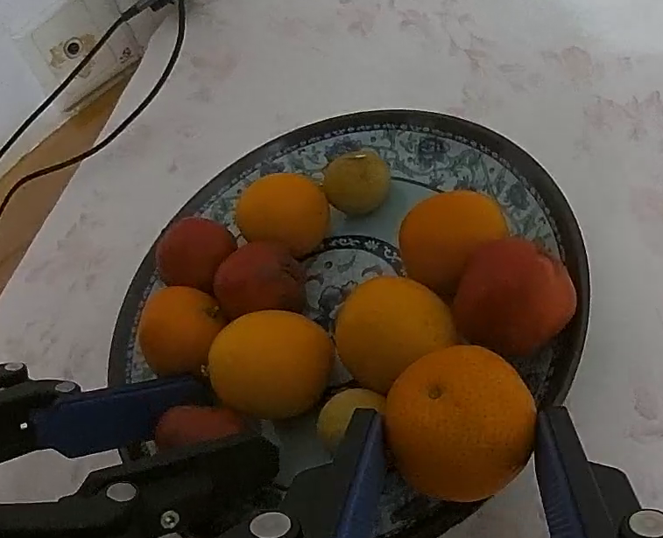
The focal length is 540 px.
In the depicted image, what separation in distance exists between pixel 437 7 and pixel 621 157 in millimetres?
160

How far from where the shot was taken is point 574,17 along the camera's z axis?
244 mm

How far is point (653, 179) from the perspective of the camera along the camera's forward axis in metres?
0.172

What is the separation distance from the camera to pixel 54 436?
0.141m

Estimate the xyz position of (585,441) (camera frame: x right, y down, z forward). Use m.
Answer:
(0.069, 0.049, 0.133)

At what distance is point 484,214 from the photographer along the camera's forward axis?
0.153 meters

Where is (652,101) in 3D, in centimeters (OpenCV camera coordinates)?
(13.4, -7.5, 19.4)

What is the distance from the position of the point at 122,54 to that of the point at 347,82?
0.242 m

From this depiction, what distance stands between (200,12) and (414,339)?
0.329 meters

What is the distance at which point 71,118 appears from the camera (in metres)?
0.420

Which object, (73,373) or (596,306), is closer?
(596,306)

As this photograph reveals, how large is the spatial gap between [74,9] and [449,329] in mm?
405

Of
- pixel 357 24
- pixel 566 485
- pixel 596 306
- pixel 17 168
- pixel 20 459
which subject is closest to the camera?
pixel 566 485

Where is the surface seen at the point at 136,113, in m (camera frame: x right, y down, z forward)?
(-0.123, -0.093, 0.306)

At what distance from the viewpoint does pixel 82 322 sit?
25.3 centimetres

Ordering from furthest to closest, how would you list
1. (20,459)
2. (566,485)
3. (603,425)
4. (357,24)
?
(357,24)
(20,459)
(603,425)
(566,485)

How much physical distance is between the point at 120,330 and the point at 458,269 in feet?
0.452

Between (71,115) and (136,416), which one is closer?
(136,416)

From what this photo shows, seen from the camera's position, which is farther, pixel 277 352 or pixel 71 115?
pixel 71 115

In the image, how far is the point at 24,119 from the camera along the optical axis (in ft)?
1.344

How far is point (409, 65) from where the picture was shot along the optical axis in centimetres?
26.8

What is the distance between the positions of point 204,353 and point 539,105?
170 millimetres

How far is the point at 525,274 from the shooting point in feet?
0.420
